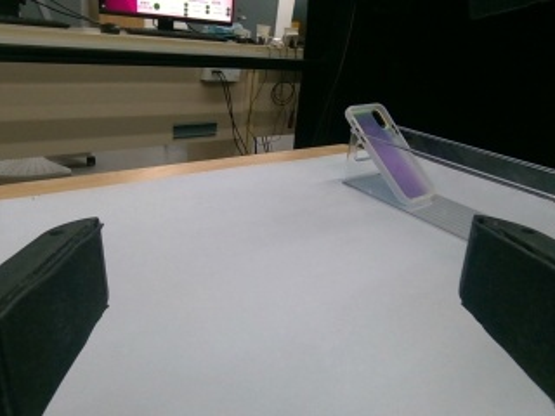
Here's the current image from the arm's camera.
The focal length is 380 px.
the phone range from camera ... 48 cm.
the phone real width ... 4 cm.
